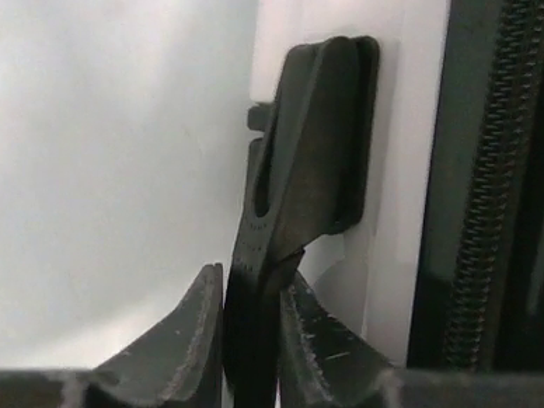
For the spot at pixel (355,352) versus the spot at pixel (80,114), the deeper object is the spot at pixel (80,114).
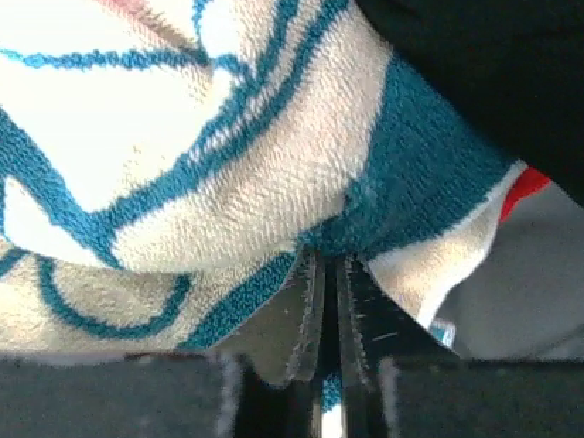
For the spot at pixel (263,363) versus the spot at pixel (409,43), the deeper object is the spot at pixel (409,43).
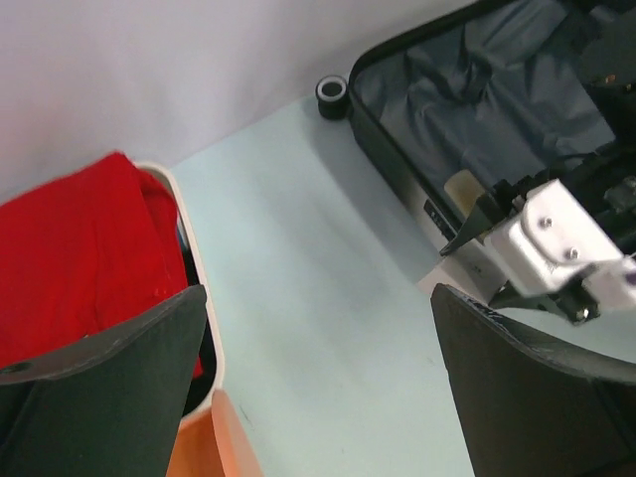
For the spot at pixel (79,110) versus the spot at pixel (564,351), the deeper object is the spot at pixel (79,110).
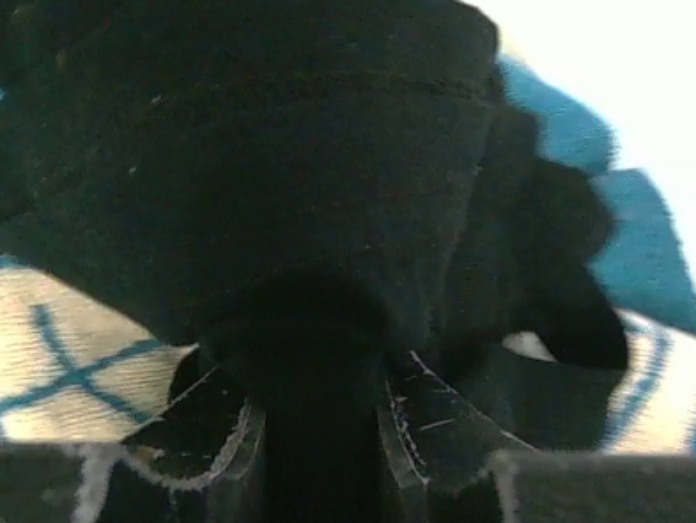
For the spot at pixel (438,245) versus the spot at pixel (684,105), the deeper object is the spot at pixel (684,105).
